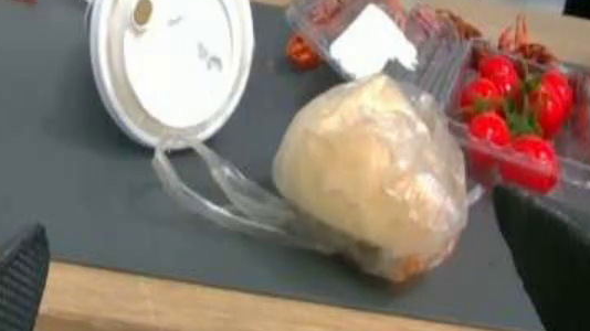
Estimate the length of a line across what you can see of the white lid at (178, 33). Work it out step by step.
True size ≈ 8.8 cm
Edges: (91, 42), (252, 26)
Size in the image = √((252 - 91)² + (42 - 26)²) = 162 px
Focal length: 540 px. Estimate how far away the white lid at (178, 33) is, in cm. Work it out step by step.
Distance from the camera = focal length × true size / size in the image = 540 × 8.8 / 162 = 29.3 cm
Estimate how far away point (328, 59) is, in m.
0.34
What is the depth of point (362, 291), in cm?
23.3
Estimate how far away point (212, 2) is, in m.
0.28
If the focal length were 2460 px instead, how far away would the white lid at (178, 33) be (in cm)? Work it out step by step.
Distance from the camera = focal length × true size / size in the image = 2460 × 8.8 / 162 = 133.6 cm
